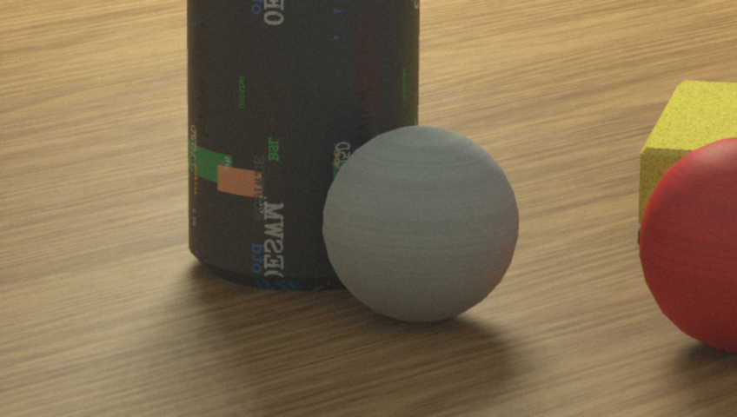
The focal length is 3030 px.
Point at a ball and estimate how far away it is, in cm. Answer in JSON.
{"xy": [421, 223], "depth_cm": 84.8}
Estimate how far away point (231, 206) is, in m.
0.904
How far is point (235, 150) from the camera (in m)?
0.899
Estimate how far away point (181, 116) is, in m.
1.130
